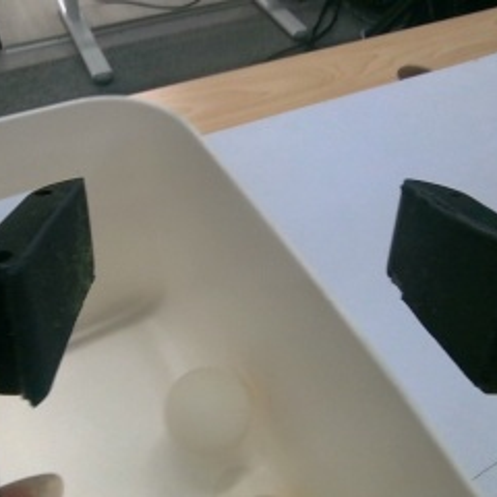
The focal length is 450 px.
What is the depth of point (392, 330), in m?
0.287
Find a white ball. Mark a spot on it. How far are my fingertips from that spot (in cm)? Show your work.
Where the fingertips would meet: at (232, 229), depth ≈ 10.8 cm
White ball: at (208, 406), depth ≈ 24.8 cm
Ahead = object depth - fingertip depth = 24.8 - 10.8 = 14.0 cm
Right of the fingertips ≈ -0.7 cm
Down from the fingertips ≈ 9.2 cm
Total distance = √(ahead² + right² + down²) = √(14.0² + (-0.7)² + 9.2²) = 16.8 cm
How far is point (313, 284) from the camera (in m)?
0.133
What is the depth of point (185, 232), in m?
0.206
